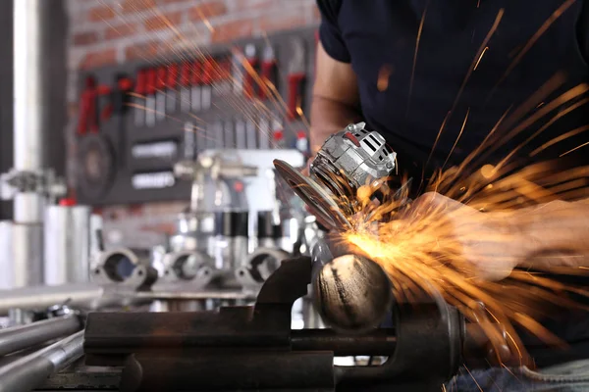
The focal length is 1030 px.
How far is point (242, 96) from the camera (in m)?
3.018
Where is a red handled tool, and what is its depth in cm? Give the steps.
Position in the image: (295, 78)
Opposite edges: (293, 120), (298, 39)
Span in the image = √((298 - 293)² + (120 - 39)²) = 81 px
Physical span ≈ 22.0 cm
Depth = focal length × physical span / span in the image = 1030 × 22.0 / 81 = 279.8 cm
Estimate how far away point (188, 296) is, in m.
1.718
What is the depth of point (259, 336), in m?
1.109
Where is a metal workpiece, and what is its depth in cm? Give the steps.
Position in the image: (67, 244)
Opposite edges: (65, 283), (68, 206)
Span in the image = √((68 - 65)² + (283 - 206)²) = 77 px
Physical span ≈ 15.3 cm
Depth = focal length × physical span / span in the image = 1030 × 15.3 / 77 = 204.7 cm
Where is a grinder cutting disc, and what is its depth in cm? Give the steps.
Position in the image: (313, 197)
Opposite edges: (274, 160), (347, 228)
Span in the image = √((347 - 274)² + (228 - 160)²) = 100 px
Physical span ≈ 11.5 cm
Depth = focal length × physical span / span in the image = 1030 × 11.5 / 100 = 118.5 cm
